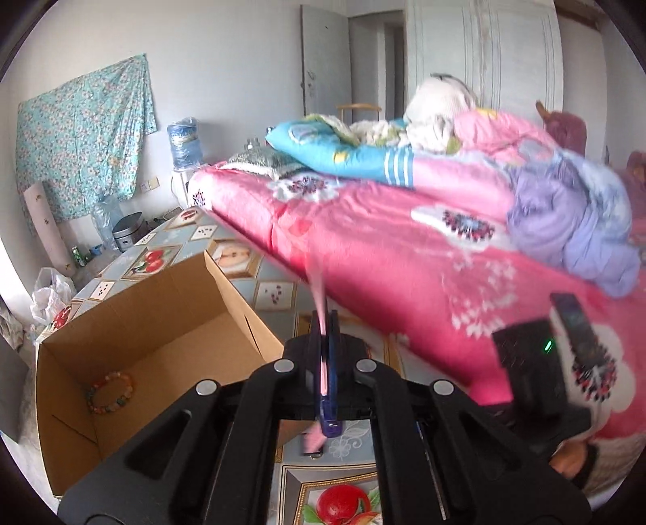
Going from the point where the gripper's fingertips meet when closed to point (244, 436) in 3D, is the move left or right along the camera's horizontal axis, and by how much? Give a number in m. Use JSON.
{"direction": "left", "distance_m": 0.019}

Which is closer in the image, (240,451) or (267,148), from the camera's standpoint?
(240,451)

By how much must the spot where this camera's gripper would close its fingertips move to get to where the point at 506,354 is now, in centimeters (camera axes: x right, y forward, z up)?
(13.6, 0.7, -3.8)

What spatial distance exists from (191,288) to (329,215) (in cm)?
31.4

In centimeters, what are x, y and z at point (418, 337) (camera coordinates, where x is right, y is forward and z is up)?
(13.0, 31.3, -11.1)

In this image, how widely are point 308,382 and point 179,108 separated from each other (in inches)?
88.41

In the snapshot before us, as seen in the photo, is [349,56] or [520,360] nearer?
[520,360]

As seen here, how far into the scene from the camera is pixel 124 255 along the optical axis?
0.489 meters

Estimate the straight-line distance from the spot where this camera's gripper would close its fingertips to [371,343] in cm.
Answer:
19.6

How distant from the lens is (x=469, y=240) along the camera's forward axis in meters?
0.434

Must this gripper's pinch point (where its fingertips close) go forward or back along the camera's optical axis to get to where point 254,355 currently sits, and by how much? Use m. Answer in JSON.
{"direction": "forward", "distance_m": 0.160}

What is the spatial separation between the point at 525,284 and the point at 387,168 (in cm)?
44.4

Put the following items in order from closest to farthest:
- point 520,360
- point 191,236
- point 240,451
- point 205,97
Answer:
1. point 240,451
2. point 520,360
3. point 191,236
4. point 205,97

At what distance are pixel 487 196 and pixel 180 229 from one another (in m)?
0.785

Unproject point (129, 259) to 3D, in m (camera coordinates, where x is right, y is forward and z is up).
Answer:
(-0.481, 0.471, -0.006)

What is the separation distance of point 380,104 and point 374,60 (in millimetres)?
686

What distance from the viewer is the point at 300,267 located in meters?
0.461

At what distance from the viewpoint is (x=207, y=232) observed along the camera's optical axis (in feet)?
1.770

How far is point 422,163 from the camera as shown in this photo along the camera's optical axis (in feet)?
1.886

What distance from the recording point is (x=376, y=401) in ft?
0.196

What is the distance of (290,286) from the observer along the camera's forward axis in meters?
0.390

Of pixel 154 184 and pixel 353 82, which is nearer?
pixel 154 184

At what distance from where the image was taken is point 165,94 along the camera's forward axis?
4.453ft

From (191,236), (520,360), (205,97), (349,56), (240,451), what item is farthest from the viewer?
(349,56)

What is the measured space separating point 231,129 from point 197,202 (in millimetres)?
1521

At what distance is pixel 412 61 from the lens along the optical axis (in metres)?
1.874

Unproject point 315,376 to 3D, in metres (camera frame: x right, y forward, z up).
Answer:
(-0.003, 0.073, -0.038)
